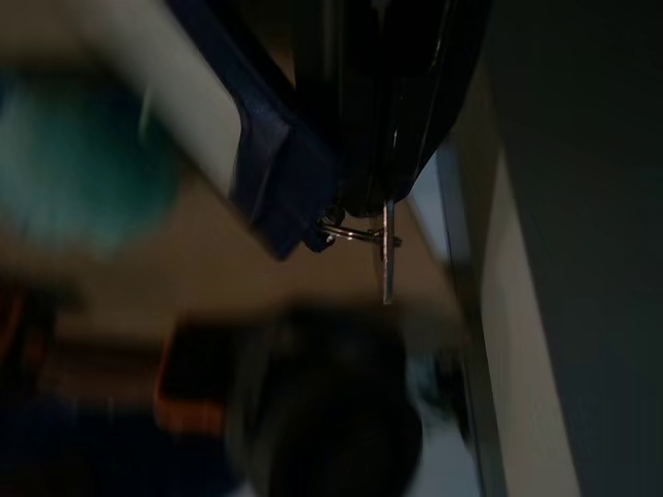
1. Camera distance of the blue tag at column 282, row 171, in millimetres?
74 millimetres.
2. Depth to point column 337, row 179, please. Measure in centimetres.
7.4 centimetres.
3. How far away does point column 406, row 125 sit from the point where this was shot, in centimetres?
6.8 centimetres.
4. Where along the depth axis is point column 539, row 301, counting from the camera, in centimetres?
26.6 centimetres.
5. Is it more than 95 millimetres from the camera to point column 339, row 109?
No.
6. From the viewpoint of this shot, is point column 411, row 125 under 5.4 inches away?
Yes.
